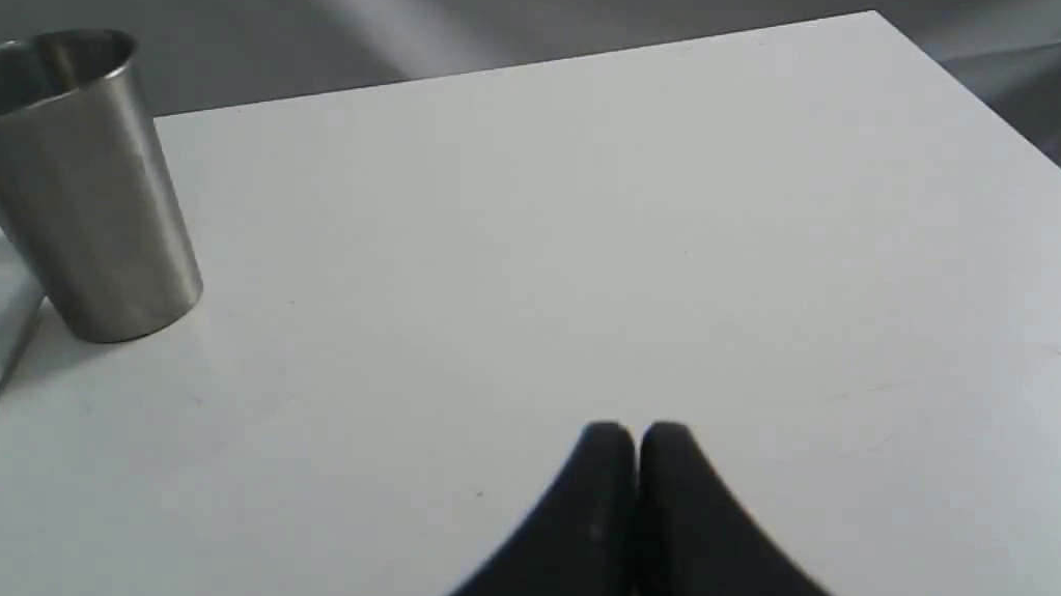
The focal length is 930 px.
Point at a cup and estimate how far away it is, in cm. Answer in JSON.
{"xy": [83, 189], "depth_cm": 39.0}
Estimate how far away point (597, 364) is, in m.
0.404
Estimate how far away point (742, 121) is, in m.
0.594
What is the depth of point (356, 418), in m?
0.382
